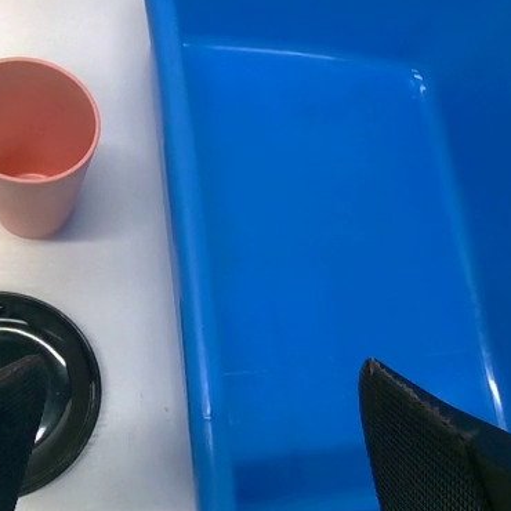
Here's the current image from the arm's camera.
**Question:** Suppose someone nudged the pink cup farther from the gripper. In the camera's view, would it shift right or left?
**Answer:** left

**Question:** Which way should the pink cup slide to reach the nearer side edge of the photo, left or right?
**Answer:** left

